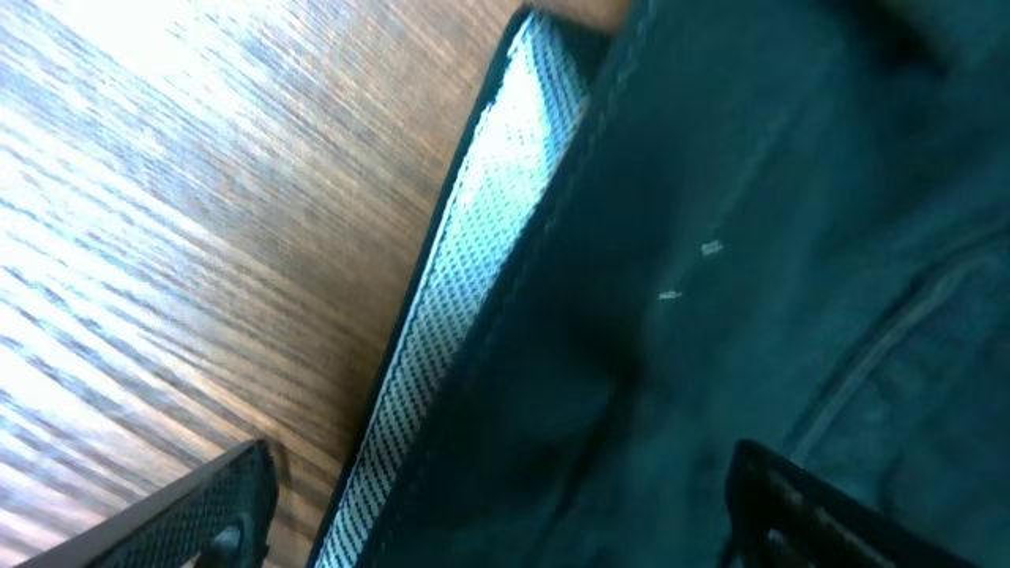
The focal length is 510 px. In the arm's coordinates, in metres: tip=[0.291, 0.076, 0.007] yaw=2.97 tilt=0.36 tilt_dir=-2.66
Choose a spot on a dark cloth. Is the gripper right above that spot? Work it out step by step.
Dark cloth: pixel (751, 291)
Where the gripper would land: (481, 426)
Offset right in the image: about 0.063 m
Offset up in the image: about 0.026 m
Image right, in the arm's axes = (cos(yaw), sin(yaw)) = (cos(2.97), sin(2.97)) = (-0.985, 0.171)
Image up, in the arm's axes = (-sin(yaw), cos(yaw)) = (-0.171, -0.985)
Move = offset right * image right + offset up * image up = 0.063 * (-0.985, 0.171) + 0.026 * (-0.171, -0.985) = (-0.067, -0.015) m
Goal = tip + move = (0.291, 0.076) + (-0.067, -0.015) = (0.224, 0.061) m
Distance to move = sqrt((-0.067)^2 + (-0.015)^2) = 0.069 m
Lined up (within 0.02 m)? 0.069 >= 0.02, so no
